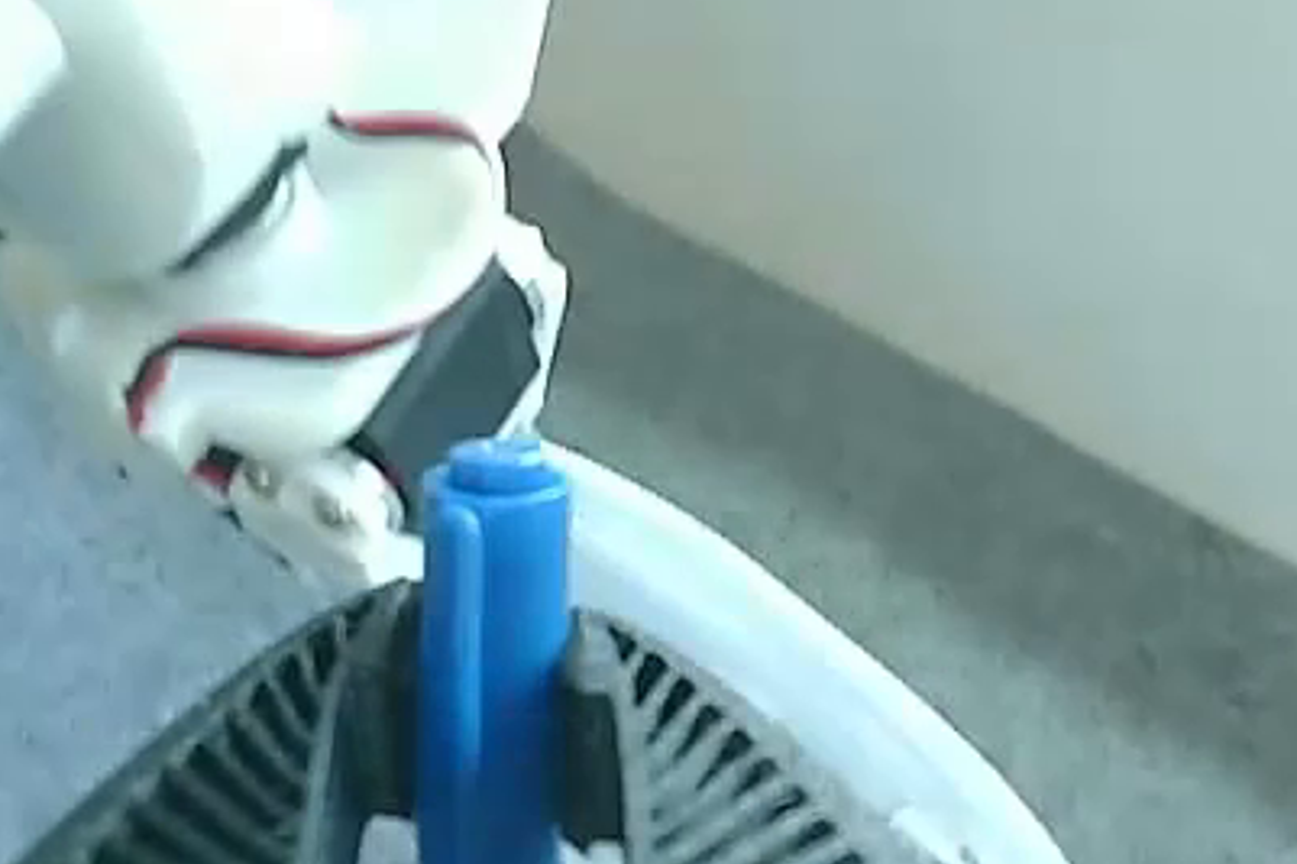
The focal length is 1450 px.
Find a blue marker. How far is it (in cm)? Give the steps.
Pixel: (493, 632)
Edge pixels: (418, 784), (557, 787)
Apparent span = √((557 - 418)² + (787 - 784)²) = 139 px
Physical span ≈ 1.2 cm
Distance from the camera = focal length × physical span / apparent span = 1450 × 1.2 / 139 = 12.5 cm
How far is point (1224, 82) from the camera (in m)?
0.472
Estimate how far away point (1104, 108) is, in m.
0.506
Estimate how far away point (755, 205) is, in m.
0.647
